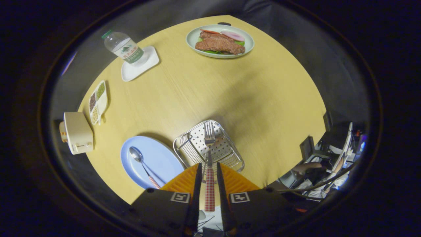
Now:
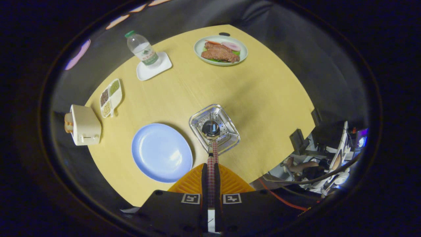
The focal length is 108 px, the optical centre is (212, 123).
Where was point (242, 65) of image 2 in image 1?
[248, 59]
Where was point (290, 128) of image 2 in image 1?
[301, 135]
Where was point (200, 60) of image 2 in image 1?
[194, 53]
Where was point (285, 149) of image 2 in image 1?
[294, 158]
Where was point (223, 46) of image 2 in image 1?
[223, 36]
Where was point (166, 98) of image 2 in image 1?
[153, 101]
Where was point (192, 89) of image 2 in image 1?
[183, 88]
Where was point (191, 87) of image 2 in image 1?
[182, 85]
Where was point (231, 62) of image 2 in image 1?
[234, 54]
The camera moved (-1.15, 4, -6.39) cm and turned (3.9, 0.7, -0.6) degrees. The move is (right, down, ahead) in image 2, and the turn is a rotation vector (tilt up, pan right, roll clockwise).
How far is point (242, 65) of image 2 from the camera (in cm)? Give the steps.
Match in image 1: (248, 59)
Lens distortion: too large to triangulate
Estimated depth: about 33.6 cm
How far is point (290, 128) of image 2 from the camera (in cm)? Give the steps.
Match in image 1: (301, 135)
Lens distortion: too large to triangulate
Estimated depth: about 31.2 cm
